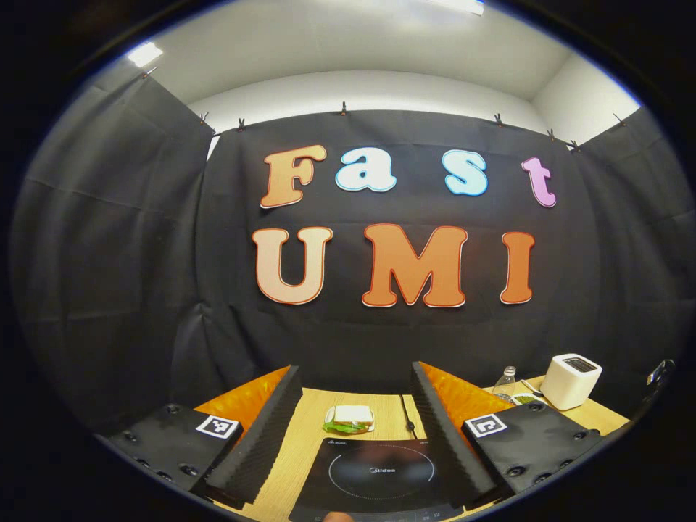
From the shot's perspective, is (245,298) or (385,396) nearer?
(385,396)

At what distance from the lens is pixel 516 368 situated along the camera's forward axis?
62.4 cm

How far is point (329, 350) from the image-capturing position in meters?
0.78

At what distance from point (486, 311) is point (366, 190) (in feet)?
2.13

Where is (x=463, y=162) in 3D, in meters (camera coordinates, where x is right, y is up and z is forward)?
(0.454, 0.443, 0.754)

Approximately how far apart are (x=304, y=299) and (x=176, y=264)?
530mm

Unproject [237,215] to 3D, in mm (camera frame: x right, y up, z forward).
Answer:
(-469, 219, 888)

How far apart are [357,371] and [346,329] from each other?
190 mm

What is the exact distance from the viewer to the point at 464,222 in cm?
72.5

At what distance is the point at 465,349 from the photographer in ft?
2.26

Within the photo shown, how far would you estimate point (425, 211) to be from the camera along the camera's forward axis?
29.63 inches

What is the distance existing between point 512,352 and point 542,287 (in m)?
0.30

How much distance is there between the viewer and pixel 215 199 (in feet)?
2.88

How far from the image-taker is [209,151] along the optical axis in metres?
0.92

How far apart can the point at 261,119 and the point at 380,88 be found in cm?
72.1

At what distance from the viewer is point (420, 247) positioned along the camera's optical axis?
743 millimetres

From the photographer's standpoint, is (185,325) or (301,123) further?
(301,123)

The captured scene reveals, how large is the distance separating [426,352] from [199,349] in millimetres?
861

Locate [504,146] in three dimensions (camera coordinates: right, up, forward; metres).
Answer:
(0.697, 0.579, 0.734)

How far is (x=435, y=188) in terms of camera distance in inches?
29.96
